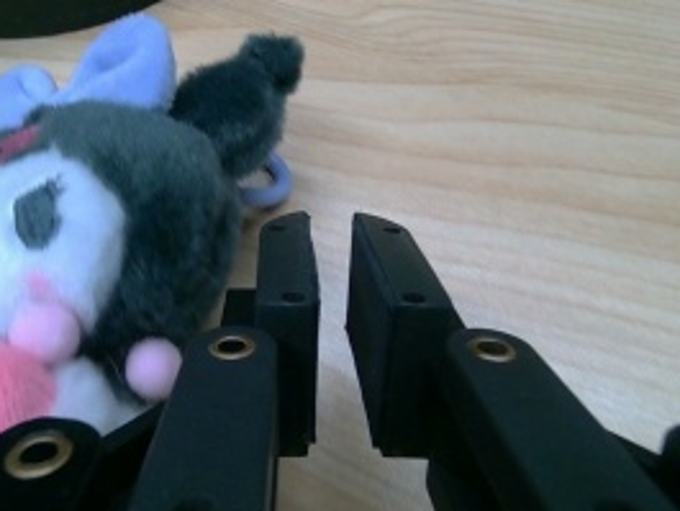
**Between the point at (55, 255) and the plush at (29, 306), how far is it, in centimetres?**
~0.9 centimetres

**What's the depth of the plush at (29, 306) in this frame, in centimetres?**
About 8.3 centimetres from the camera.

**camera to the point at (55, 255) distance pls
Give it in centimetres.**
Approximately 8.6 centimetres.

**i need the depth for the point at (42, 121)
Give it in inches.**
It's roughly 4.0 inches from the lens.

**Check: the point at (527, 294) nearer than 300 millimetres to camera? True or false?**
True

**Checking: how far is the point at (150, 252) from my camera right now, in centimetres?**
Somewhere near 9.3 centimetres.

